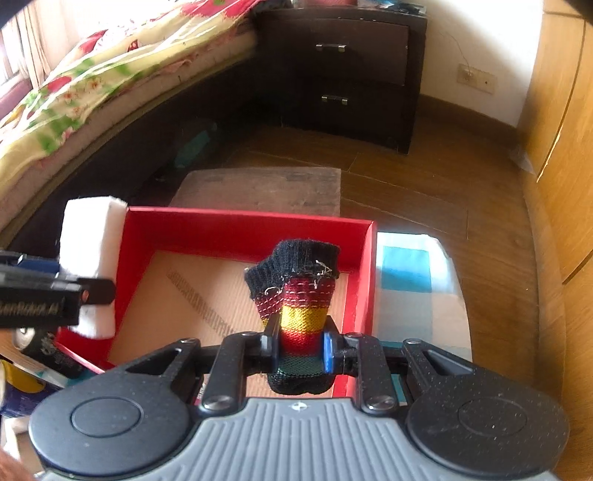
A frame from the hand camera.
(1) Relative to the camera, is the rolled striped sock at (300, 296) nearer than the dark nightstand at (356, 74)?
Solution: Yep
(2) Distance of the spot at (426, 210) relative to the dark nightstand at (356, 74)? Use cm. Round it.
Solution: Approximately 46 cm
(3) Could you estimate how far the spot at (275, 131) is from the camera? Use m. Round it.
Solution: Approximately 0.99 m
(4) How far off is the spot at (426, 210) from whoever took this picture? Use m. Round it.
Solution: Approximately 0.70 m
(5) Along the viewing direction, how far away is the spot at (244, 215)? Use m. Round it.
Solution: Approximately 0.26 m
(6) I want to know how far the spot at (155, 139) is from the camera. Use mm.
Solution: Approximately 582 mm
